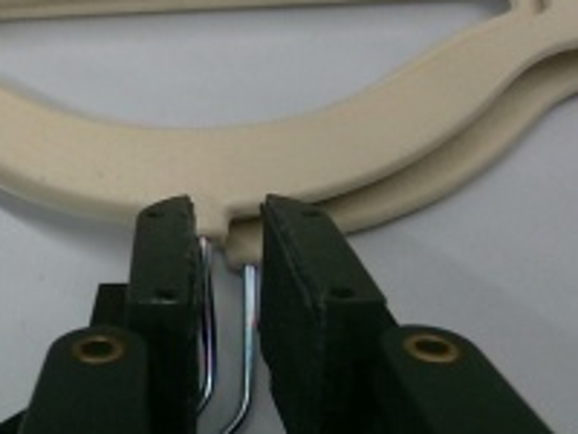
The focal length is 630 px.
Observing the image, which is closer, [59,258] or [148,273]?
[148,273]

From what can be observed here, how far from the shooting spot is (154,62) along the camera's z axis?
0.484 ft

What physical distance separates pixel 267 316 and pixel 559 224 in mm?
68

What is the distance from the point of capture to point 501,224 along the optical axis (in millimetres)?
130

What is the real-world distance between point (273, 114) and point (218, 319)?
2.08 inches

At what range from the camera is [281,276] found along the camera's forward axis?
0.085 meters

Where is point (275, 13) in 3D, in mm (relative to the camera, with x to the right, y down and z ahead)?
(-4, -50, 156)

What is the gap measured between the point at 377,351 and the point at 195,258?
0.026 m

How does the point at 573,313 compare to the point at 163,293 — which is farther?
the point at 573,313

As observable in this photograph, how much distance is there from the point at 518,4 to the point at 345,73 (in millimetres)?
40

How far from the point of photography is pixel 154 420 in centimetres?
7.4

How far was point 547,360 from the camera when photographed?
0.118m

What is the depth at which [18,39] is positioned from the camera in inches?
5.90

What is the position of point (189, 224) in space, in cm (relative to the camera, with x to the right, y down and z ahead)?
(-1.5, 0.1, 9.1)

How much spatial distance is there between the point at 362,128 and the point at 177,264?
0.203ft

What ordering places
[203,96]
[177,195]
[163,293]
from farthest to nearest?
[203,96] → [177,195] → [163,293]

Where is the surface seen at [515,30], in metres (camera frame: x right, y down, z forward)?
(0.046, -0.039, 0.141)

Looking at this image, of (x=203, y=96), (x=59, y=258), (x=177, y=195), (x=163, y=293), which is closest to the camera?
(x=163, y=293)

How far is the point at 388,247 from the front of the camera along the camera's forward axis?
12.7cm

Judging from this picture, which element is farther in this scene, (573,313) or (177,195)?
(573,313)

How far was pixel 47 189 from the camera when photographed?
12.2cm

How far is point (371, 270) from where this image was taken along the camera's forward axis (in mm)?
124

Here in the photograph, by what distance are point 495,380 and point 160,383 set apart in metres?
0.036
